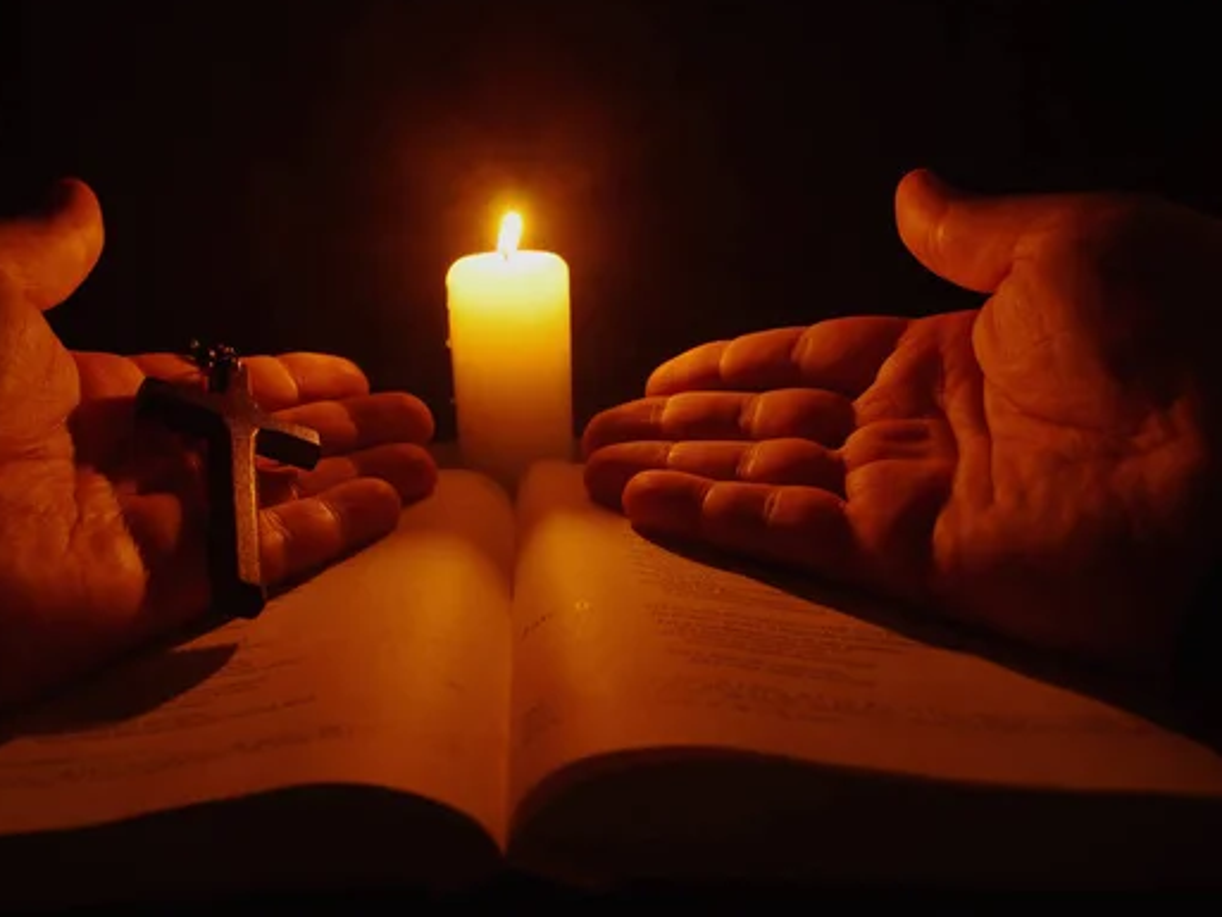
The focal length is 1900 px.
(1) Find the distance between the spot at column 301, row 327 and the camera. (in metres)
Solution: 0.736 metres.
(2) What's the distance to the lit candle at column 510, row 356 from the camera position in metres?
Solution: 0.671 metres.
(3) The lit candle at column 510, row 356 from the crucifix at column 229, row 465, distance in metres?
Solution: 0.155 metres.
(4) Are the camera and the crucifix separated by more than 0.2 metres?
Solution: Yes.
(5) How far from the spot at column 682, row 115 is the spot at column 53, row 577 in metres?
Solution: 0.323 metres.
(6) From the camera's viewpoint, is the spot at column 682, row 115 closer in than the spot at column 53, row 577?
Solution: No.
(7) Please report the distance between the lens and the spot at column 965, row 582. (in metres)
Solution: 0.520 metres.
